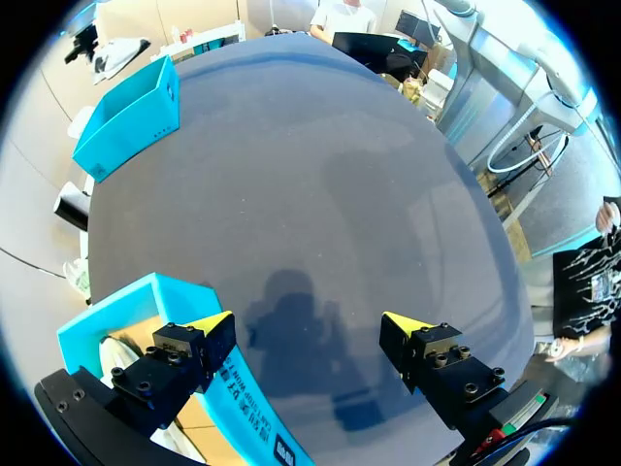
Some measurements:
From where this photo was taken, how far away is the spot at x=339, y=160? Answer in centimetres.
About 36.7 cm.

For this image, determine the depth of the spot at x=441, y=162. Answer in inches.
About 15.5 in.

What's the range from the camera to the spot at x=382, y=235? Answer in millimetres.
About 323 mm.

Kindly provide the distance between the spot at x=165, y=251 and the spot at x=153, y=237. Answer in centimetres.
About 4.5 cm.

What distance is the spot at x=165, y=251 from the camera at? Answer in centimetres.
About 29.2 cm.

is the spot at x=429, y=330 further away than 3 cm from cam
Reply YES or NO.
YES.

